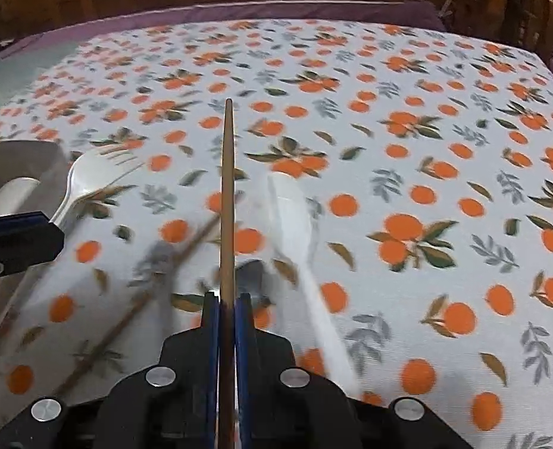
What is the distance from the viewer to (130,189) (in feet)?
0.926

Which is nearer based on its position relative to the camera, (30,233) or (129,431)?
(129,431)

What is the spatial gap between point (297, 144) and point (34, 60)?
2.238ft

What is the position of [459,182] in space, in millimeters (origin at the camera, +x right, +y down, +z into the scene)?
(145, -31, 261)

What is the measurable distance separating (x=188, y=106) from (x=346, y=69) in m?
0.187

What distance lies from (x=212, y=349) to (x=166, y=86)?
0.388 m

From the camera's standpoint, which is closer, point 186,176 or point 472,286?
point 472,286

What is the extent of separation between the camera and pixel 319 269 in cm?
22.0

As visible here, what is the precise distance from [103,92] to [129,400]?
1.500ft

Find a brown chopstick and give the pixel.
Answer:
[226,195]

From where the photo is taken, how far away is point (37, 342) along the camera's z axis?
0.622ft

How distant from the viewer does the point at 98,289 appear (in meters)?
0.217

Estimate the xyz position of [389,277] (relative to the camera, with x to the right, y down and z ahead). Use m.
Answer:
(0.068, 0.032, 0.212)

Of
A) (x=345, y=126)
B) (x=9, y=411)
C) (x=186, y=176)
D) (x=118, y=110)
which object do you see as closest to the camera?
(x=9, y=411)

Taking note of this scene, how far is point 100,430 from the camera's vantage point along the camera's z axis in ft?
0.190

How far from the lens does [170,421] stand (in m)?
0.069

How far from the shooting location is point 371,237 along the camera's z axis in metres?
0.232

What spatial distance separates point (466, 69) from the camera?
0.395m
